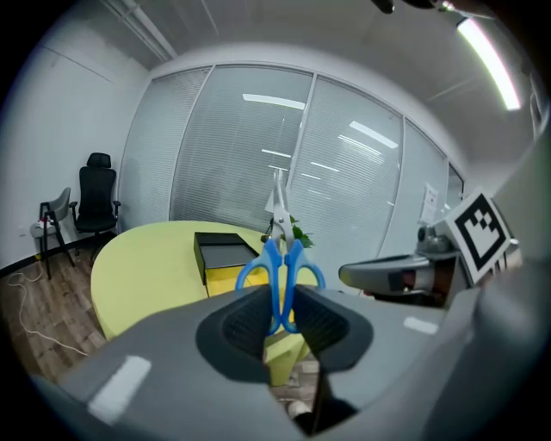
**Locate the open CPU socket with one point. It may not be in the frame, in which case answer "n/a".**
n/a

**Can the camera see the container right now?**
Yes

